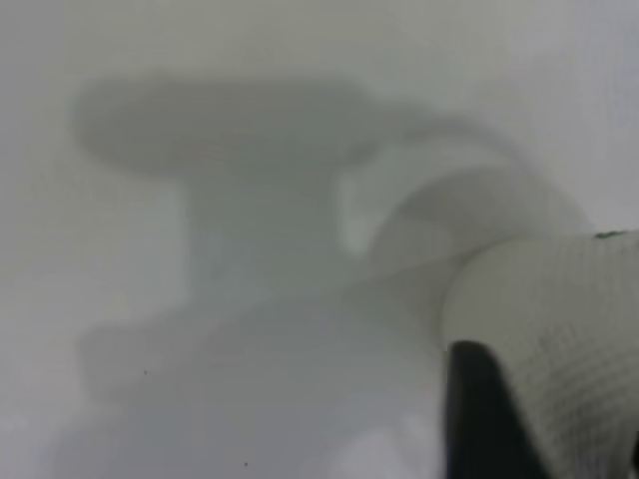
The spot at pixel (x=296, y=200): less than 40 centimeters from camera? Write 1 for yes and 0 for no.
1
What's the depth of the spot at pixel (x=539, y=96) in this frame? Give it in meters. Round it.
~0.23 meters
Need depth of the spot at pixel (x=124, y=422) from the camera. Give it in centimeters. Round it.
~22 centimeters
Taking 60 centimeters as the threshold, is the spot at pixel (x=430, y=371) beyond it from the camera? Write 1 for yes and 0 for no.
0
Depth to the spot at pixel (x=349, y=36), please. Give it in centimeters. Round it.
~22 centimeters
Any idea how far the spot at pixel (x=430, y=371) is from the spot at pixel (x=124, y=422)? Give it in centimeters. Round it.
~11 centimeters
